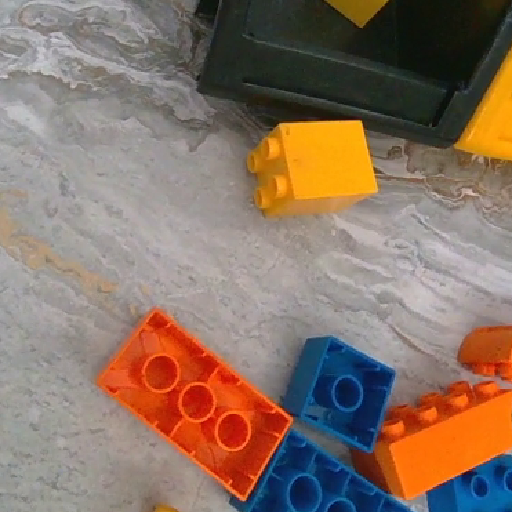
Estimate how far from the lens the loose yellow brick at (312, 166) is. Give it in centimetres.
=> It's about 21.4 centimetres away.
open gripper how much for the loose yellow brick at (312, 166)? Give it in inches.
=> Something like 2.0 inches.
